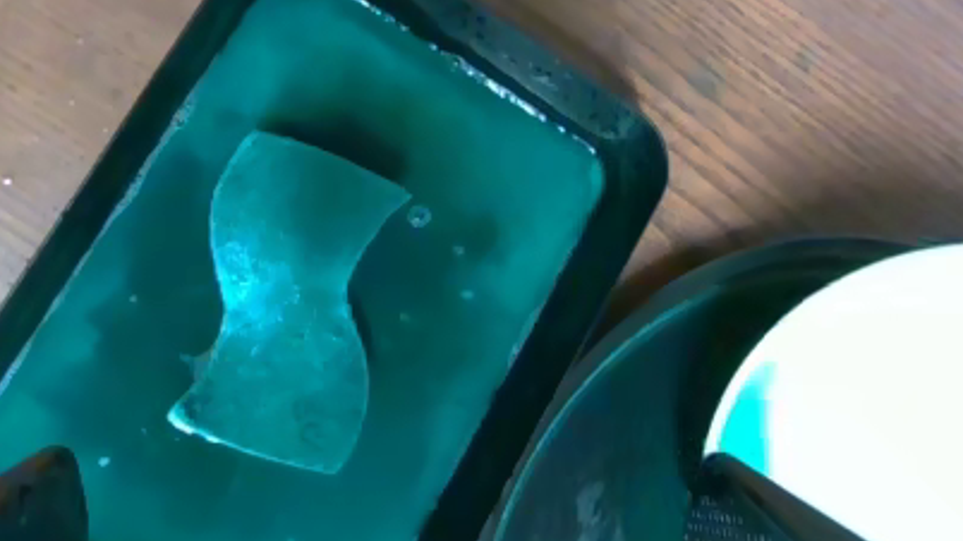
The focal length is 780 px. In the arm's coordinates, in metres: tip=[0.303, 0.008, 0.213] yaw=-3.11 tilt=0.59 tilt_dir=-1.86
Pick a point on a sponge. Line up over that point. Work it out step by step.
Sponge: pixel (293, 305)
Spot straight below the gripper: (271, 363)
Gap right in the image ≈ 0.008 m
Gap up in the image ≈ 0.022 m
Image right, in the arm's axes = (cos(yaw), sin(yaw)) = (cos(-3.11), sin(-3.11)) = (-1.000, -0.032)
Image up, in the arm's axes = (-sin(yaw), cos(yaw)) = (0.032, -1.000)
Move = gap right · image right + gap up · image up = 0.008 · (-1.000, -0.032) + 0.022 · (0.032, -1.000) = (-0.007, -0.022) m
New position = tip + move = (0.303, 0.008) + (-0.007, -0.022) = (0.296, -0.014) m
Distance to move = √((-0.007)² + (-0.022)²) = 0.023 m
Lined up already (within 0.02 m)? 0.023 ≥ 0.02, so no
